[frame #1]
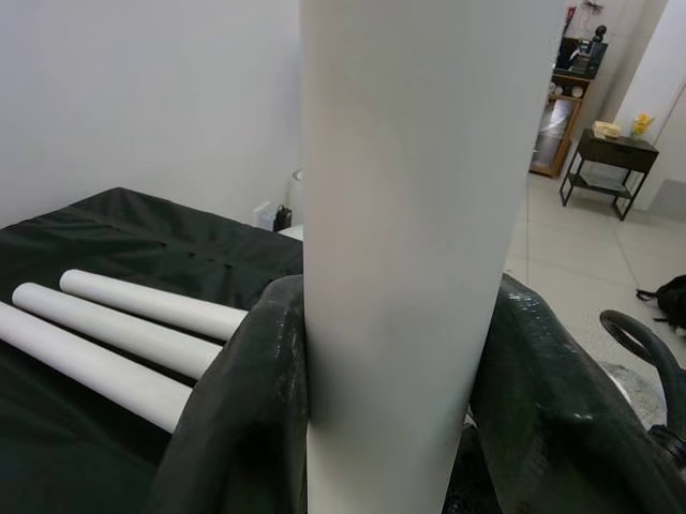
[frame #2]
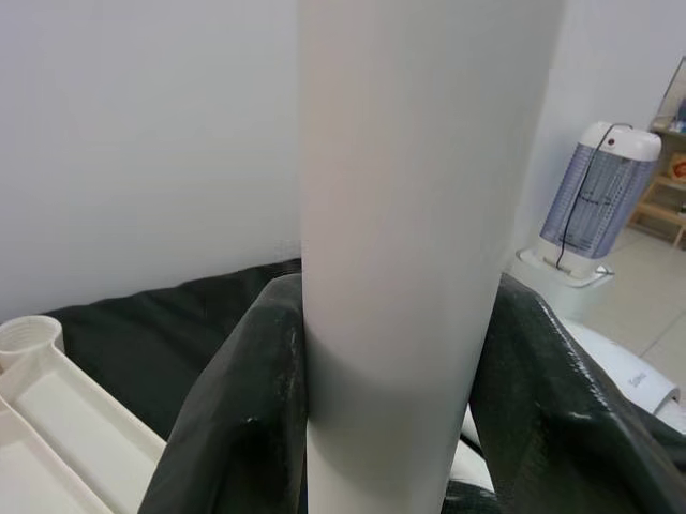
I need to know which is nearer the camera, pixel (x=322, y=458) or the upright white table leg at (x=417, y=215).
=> upright white table leg at (x=417, y=215)
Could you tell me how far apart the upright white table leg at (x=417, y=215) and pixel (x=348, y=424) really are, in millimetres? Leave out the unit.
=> 40
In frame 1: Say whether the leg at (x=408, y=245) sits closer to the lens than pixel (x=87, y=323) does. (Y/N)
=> Y
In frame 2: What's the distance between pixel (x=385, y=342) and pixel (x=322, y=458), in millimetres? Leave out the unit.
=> 35
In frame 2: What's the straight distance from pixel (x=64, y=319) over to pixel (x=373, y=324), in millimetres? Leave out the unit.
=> 491
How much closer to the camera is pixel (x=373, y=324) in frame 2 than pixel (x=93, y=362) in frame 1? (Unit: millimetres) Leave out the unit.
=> 256
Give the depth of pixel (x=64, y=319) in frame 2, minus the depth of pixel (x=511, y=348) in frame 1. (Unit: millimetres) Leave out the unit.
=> 386
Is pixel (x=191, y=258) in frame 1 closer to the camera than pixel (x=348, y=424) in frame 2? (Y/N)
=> N
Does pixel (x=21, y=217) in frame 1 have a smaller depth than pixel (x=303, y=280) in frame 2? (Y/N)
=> N
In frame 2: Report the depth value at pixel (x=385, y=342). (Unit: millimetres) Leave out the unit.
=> 66
